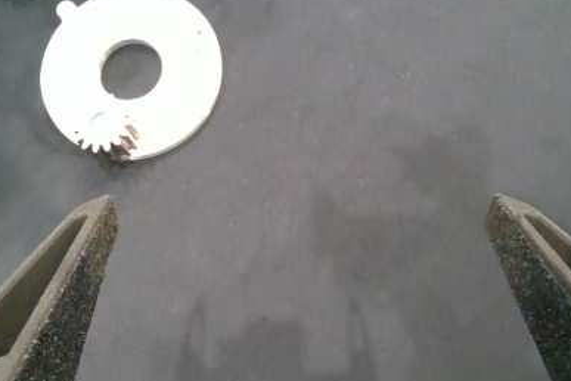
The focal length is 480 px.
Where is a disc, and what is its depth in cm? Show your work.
Pixel: (180, 80)
Endpoints: (40, 73), (222, 73)
Size in the image = 222 − 40 = 182 px
Physical size ≈ 13.8 cm
Distance = focal length × physical size / size in the image = 480 × 13.8 / 182 = 36.4 cm
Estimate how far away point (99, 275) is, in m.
0.114
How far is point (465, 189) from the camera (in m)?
0.339
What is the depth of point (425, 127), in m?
0.347
